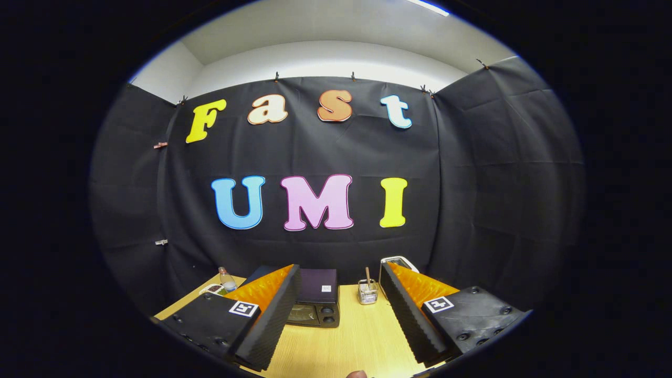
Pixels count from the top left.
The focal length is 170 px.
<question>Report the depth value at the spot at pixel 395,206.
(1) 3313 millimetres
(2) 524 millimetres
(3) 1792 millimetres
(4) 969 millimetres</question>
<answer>(4) 969 millimetres</answer>
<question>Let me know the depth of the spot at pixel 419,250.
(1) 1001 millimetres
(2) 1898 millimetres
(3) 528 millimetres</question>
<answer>(1) 1001 millimetres</answer>
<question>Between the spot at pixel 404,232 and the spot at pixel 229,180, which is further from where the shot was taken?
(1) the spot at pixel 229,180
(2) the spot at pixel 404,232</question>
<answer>(2) the spot at pixel 404,232</answer>
